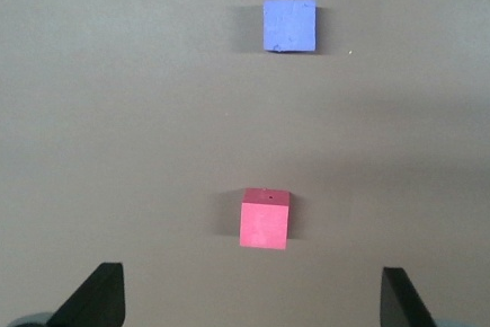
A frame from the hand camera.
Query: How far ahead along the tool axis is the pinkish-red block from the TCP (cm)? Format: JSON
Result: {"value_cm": 38.3}
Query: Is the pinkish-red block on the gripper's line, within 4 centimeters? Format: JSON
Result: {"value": false}
